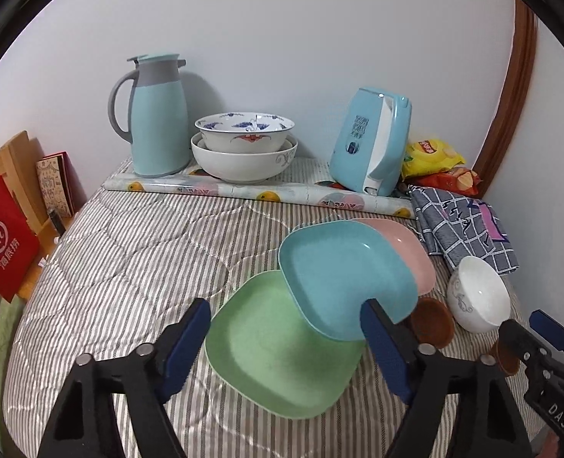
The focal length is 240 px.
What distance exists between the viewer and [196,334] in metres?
0.09

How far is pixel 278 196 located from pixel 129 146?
43.8cm

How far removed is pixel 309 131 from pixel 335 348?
0.45 m

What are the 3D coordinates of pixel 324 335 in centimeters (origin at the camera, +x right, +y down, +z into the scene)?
(3.6, 8.9, 18.1)

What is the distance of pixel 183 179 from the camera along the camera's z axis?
37.8 cm

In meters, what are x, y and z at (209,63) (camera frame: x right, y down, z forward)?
(-0.152, -0.350, 0.389)

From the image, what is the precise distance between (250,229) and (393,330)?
28.3 centimetres

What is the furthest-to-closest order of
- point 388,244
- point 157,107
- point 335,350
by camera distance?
point 157,107 > point 388,244 > point 335,350

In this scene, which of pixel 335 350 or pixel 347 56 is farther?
pixel 347 56

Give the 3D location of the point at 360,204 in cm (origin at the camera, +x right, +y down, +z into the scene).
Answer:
(13.5, -4.3, 38.9)

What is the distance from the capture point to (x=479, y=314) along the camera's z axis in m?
0.20

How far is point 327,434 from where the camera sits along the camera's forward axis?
155mm

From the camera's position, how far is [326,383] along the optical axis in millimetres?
190

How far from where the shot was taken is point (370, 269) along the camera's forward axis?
0.857 ft

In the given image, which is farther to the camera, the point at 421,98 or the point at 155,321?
the point at 421,98

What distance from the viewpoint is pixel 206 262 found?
292 millimetres

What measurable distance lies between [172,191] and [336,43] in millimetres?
439

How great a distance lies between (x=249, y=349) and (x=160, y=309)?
0.11 meters

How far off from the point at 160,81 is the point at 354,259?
0.42m

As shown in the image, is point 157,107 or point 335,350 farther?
point 157,107

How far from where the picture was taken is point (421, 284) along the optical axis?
0.919 feet

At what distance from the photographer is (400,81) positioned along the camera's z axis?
409 millimetres

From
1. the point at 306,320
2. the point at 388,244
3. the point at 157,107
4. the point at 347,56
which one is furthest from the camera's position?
the point at 347,56
